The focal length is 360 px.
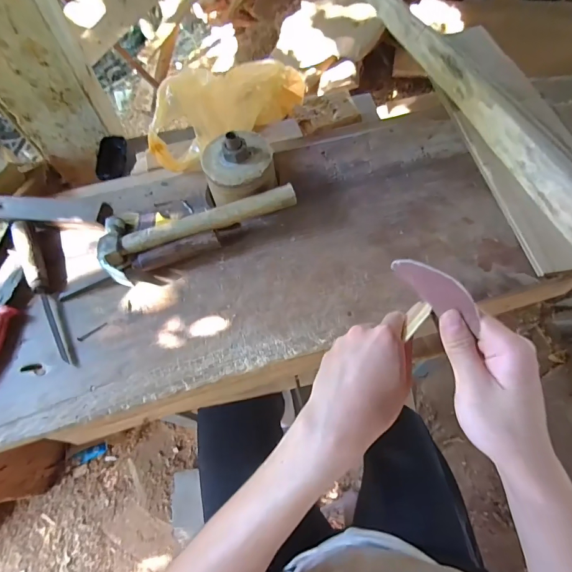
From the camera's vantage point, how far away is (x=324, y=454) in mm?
271

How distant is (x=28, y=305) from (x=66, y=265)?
0.07 meters

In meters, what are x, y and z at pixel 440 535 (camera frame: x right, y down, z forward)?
(0.233, 0.375, 0.539)

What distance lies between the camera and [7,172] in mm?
568

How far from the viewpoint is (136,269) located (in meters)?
0.50

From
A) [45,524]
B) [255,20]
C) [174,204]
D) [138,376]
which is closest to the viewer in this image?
[138,376]

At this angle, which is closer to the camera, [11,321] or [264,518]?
[264,518]

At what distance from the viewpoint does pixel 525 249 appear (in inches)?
18.65

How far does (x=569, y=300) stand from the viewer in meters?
1.19

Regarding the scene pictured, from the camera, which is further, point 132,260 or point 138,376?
point 132,260

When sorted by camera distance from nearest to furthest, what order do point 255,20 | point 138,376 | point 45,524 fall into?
point 138,376 < point 45,524 < point 255,20

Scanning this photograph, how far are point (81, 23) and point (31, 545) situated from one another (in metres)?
1.91

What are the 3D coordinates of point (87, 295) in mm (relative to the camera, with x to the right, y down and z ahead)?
(-279, 14, 502)

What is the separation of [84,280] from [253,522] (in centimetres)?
40.6

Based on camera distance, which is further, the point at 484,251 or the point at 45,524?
the point at 45,524

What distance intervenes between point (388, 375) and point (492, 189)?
382mm

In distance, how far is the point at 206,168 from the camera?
1.627 feet

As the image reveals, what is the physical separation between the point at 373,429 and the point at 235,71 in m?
0.53

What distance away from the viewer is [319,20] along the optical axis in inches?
59.12

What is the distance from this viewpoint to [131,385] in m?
0.45

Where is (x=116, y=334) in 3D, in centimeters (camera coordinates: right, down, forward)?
(-22.5, 6.5, 47.6)

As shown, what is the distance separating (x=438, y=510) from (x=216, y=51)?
8.086 ft

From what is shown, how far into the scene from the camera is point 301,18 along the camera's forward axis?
1532mm
